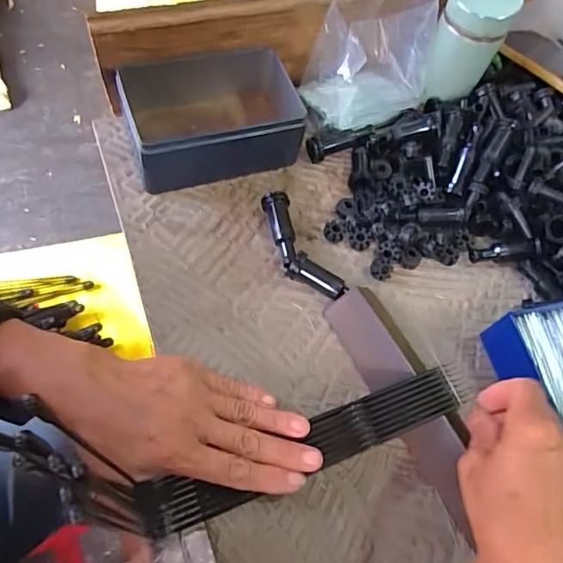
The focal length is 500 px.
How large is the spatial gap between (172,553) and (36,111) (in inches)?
46.79

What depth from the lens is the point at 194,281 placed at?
0.397 meters

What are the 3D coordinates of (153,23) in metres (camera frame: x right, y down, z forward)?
(-0.105, -0.211, 0.391)

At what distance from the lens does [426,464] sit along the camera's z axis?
1.182 ft

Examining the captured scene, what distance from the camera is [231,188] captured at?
0.445m

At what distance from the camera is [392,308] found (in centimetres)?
41.7

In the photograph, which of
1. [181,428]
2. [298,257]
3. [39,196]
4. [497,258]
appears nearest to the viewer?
[181,428]

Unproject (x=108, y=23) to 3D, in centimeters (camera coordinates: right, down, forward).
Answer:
(-13.8, -20.6, 38.1)

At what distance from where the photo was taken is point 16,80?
1.412m

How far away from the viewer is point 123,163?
0.437m

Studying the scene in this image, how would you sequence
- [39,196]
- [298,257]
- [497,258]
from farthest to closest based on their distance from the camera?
[39,196], [497,258], [298,257]

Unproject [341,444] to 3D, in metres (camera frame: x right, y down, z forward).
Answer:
(0.040, 0.109, 0.343)

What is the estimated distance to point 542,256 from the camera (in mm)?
448

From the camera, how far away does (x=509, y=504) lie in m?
0.257

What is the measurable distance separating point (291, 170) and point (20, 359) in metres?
0.276

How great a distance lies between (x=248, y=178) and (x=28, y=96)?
4.079ft

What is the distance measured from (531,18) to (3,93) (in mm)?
1320

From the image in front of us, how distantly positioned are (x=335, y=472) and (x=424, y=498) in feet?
0.208

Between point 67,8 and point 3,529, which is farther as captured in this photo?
point 67,8

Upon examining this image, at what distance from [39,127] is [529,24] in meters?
1.255

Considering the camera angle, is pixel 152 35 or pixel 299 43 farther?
pixel 299 43

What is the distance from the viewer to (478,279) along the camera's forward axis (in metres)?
0.444

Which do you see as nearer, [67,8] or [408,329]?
[408,329]
